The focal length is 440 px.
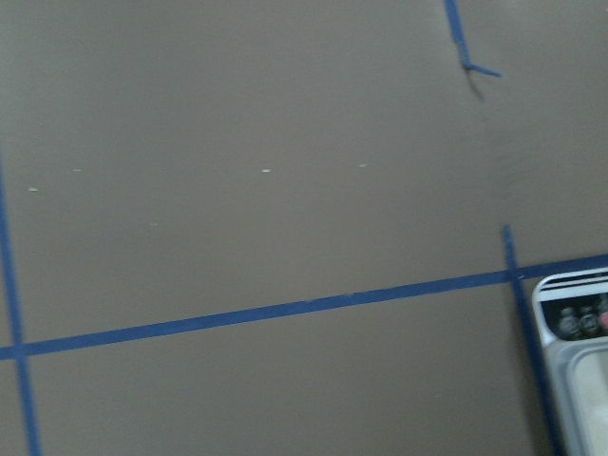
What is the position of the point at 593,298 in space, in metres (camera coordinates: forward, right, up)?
(0.330, 0.216, -0.051)

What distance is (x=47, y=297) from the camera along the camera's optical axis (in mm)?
330

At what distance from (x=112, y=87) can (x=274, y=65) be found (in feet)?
0.421

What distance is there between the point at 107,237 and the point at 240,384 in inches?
5.89

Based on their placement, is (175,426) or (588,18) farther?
(588,18)

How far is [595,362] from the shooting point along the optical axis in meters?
0.316

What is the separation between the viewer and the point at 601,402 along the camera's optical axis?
31.1cm

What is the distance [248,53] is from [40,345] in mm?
276

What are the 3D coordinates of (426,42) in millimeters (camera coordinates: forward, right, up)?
(362, 100, 154)

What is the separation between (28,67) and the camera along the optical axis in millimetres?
347

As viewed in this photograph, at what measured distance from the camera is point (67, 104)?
34.5cm

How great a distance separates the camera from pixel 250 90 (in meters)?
0.350

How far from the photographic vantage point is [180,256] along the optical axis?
0.334 meters

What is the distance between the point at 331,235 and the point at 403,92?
0.130 meters

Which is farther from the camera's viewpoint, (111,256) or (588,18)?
(588,18)

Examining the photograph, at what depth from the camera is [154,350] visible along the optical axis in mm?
328

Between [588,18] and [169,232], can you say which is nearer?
[169,232]

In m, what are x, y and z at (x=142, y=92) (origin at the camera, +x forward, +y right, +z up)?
(0.347, -0.128, 0.109)

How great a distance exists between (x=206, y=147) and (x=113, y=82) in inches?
3.60

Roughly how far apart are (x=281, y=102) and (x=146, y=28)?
12.6 cm

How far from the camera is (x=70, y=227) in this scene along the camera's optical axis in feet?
1.102
